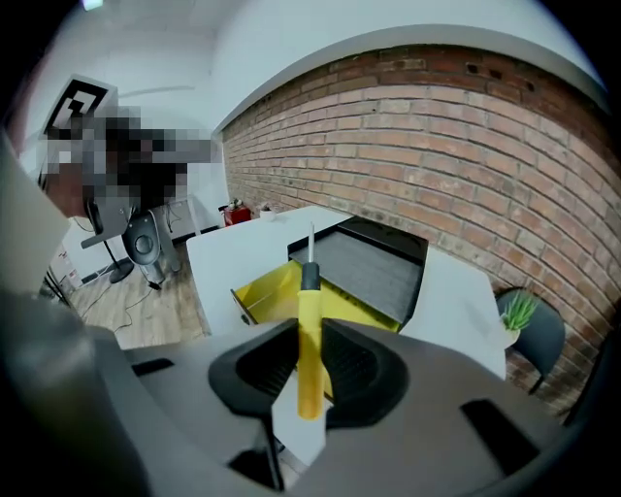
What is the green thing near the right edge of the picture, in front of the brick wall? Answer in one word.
Plant
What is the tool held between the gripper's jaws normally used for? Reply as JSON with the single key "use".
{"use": "turning screws to tighten or loosen them"}
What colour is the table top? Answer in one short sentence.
The table top is white.
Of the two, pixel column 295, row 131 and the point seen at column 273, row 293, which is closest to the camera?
The point seen at column 273, row 293.
